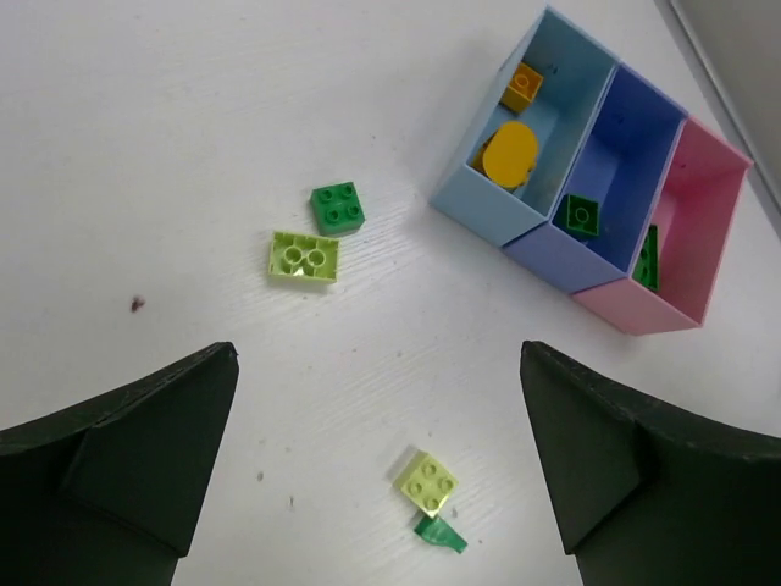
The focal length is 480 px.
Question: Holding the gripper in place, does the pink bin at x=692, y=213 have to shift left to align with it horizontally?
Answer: Yes.

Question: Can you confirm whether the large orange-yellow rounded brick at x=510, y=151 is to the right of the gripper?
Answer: Yes.

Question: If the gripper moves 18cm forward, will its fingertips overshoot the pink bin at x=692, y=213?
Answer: No.

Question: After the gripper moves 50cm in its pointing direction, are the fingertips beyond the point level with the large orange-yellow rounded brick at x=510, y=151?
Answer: Yes.

